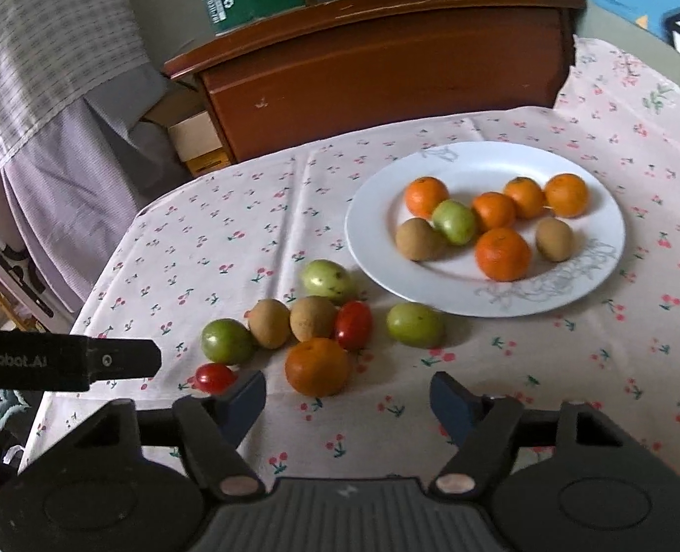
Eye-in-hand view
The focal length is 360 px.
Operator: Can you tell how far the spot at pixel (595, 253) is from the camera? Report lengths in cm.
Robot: 18.9
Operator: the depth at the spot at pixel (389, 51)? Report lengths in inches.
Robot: 13.7
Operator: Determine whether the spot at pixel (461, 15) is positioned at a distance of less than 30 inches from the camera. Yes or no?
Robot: yes
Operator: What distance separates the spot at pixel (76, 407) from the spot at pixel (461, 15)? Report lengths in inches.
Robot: 20.4
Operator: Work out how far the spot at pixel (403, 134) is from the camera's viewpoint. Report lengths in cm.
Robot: 38.8
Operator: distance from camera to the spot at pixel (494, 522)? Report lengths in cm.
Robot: 4.4
